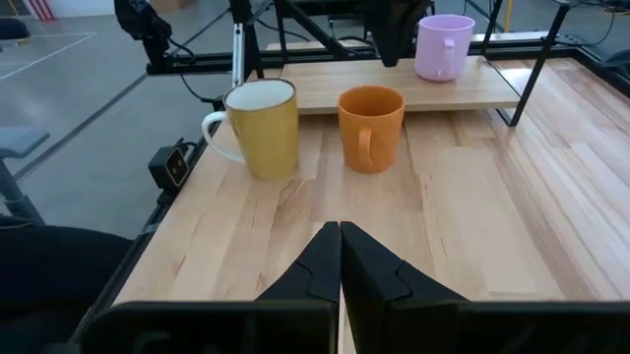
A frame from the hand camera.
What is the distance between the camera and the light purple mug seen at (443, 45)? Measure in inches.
19.8 inches
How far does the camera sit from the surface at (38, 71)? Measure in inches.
129.0 inches
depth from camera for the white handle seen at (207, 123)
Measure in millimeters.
417 millimeters
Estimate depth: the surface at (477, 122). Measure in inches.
21.0 inches
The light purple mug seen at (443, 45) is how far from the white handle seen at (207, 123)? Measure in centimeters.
38.1 centimeters
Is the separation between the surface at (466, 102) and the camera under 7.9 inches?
no
